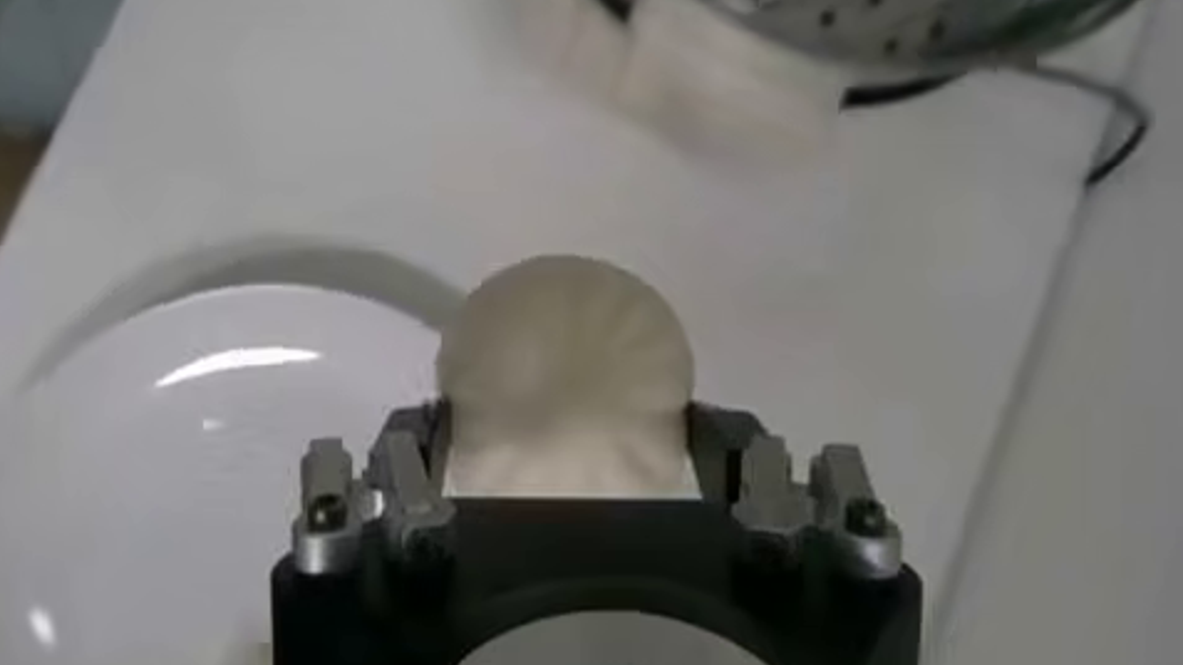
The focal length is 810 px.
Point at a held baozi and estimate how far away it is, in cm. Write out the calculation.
Pixel: (564, 373)
Endpoints: (437, 377), (693, 377)
Size in the image = 693 − 437 = 256 px
Physical size ≈ 7.4 cm
Distance from the camera = focal length × physical size / size in the image = 810 × 7.4 / 256 = 23.4 cm
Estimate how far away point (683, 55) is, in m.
0.293
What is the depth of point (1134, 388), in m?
0.470
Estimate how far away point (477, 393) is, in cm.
23.0
